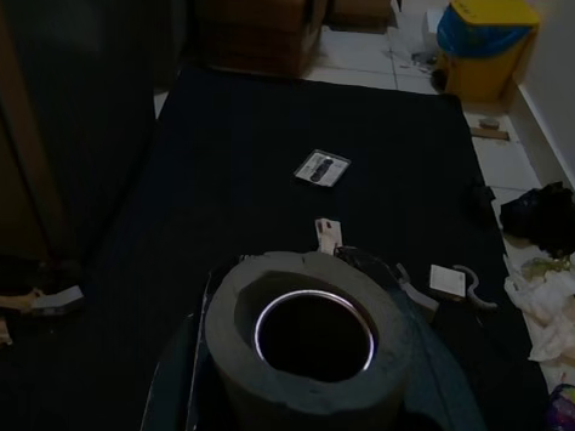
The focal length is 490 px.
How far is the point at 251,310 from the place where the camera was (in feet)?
0.23

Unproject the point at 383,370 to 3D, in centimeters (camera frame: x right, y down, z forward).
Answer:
(1.2, 2.0, 6.6)

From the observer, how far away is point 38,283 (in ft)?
3.07

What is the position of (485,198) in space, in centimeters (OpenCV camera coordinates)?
(46.3, -4.2, 119.1)

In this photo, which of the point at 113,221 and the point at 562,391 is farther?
the point at 113,221

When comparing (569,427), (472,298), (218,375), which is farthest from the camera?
(472,298)

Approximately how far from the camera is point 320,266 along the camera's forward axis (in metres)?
0.08

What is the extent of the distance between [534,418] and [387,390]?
0.95m

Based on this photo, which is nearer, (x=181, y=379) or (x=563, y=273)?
(x=181, y=379)

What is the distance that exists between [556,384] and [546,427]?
0.11 meters

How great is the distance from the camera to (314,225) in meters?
1.13

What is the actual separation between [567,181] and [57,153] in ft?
3.72

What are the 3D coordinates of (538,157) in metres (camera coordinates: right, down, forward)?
(0.666, -0.157, 1.355)

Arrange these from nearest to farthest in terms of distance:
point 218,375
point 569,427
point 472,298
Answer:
point 218,375, point 569,427, point 472,298

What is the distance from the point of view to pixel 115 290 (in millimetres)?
962

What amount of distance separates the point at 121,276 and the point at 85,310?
96 millimetres

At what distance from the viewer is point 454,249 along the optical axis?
1.12 metres

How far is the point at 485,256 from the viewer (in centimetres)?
111.1

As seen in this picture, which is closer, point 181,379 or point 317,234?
point 181,379

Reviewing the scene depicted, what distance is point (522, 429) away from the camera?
85.4 cm

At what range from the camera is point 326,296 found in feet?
0.24

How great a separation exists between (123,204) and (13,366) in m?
0.42

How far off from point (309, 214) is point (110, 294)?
471 mm
